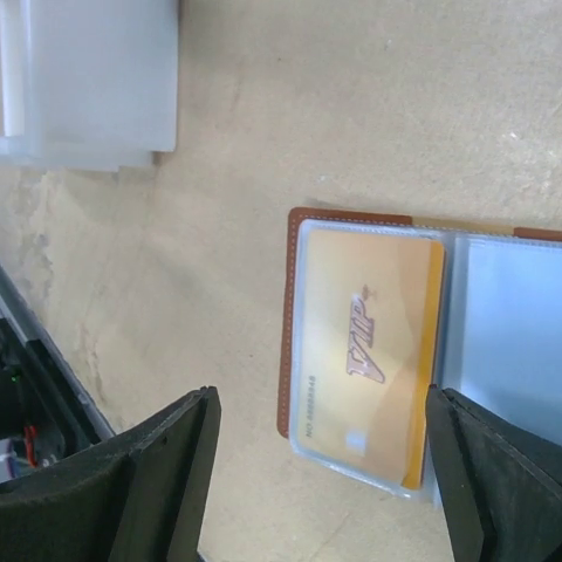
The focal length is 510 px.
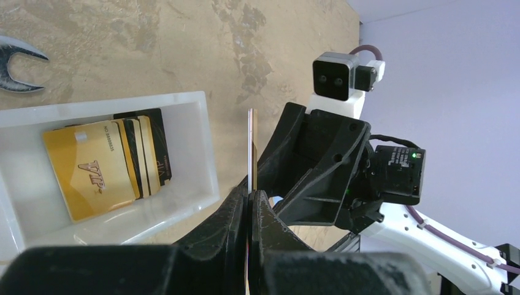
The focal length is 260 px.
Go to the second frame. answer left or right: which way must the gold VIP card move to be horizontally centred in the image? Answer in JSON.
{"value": "right"}
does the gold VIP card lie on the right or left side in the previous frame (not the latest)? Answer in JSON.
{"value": "right"}
